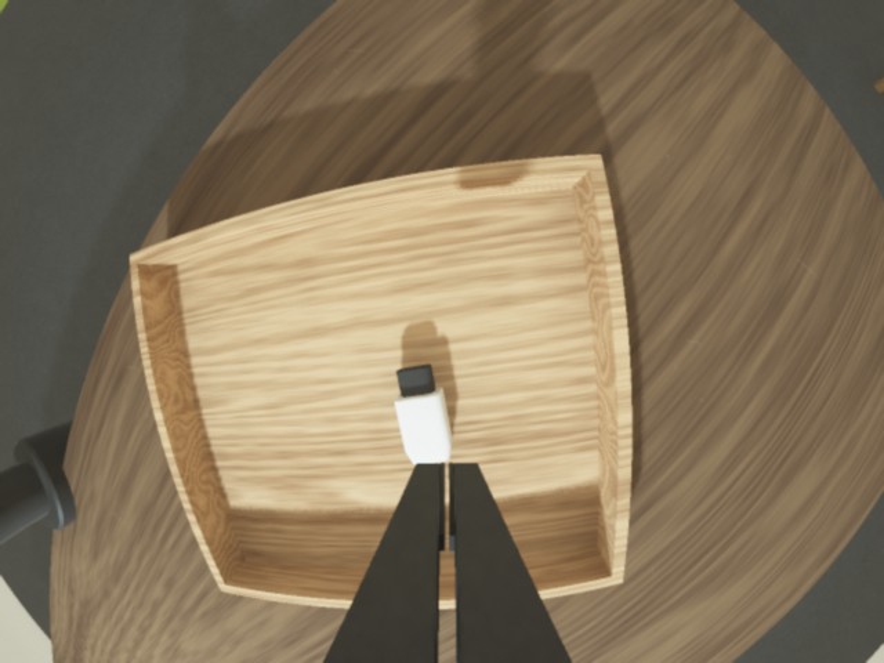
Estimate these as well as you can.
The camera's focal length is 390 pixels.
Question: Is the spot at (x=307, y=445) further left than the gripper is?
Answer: yes

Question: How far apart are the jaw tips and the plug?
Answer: About 5.1 cm.

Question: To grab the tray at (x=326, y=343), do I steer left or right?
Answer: The answer is left.

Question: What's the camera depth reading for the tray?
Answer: The tray sits about 16.8 cm away.

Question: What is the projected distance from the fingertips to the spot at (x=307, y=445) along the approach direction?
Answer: 6.1 cm more.

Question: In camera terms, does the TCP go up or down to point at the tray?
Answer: In the picture, up.

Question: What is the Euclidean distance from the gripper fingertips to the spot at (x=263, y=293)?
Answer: 12.0 cm.

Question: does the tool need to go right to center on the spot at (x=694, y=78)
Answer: yes

